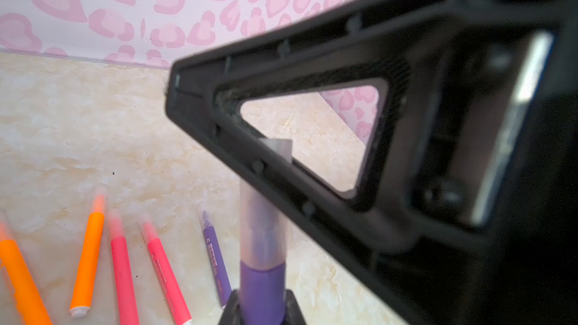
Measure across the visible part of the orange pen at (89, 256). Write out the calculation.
Real span ≈ 13.5 cm
Edges: (78, 317), (103, 187)
Span in pixels = √((103 − 78)² + (317 − 187)²) = 132 px
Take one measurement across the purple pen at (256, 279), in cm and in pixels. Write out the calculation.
Real span ≈ 1.4 cm
Edges: (240, 279), (285, 279)
Span in pixels = 285 − 240 = 45 px
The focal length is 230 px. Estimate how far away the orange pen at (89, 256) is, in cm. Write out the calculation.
Depth = focal length × real span / span in pixels = 230 × 13.5 / 132 = 23.5 cm
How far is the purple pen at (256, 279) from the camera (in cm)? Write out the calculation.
Depth = focal length × real span / span in pixels = 230 × 1.4 / 45 = 7.2 cm
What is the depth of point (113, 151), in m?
0.342
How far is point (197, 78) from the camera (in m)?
0.064
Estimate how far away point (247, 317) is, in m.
0.071
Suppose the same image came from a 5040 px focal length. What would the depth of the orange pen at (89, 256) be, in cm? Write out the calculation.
Depth = focal length × real span / span in pixels = 5040 × 13.5 / 132 = 515.5 cm
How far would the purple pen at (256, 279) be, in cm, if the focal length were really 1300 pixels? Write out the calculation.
Depth = focal length × real span / span in pixels = 1300 × 1.4 / 45 = 40.4 cm
